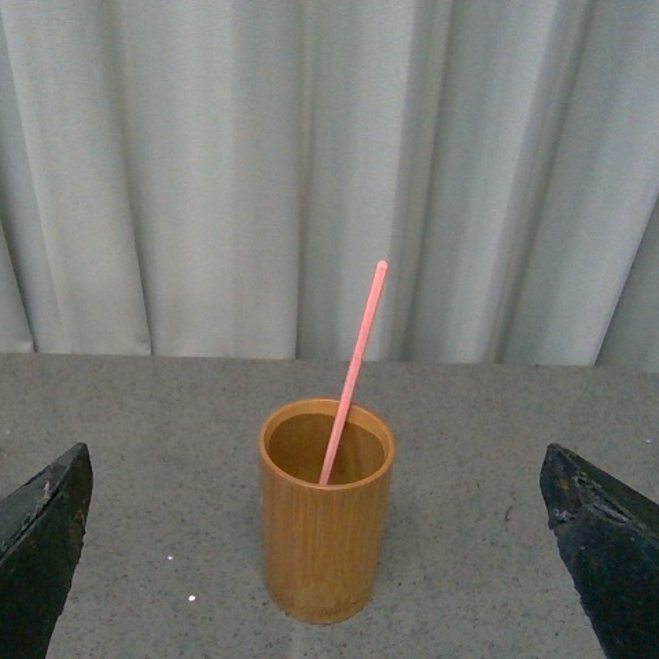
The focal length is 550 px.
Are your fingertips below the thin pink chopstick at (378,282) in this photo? Yes.
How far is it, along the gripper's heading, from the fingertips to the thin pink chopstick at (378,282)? Around 0.240 meters.
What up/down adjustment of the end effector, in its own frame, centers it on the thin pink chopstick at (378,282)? 0.074 meters down.
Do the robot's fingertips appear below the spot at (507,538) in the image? No.
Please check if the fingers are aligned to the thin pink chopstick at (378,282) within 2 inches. No.
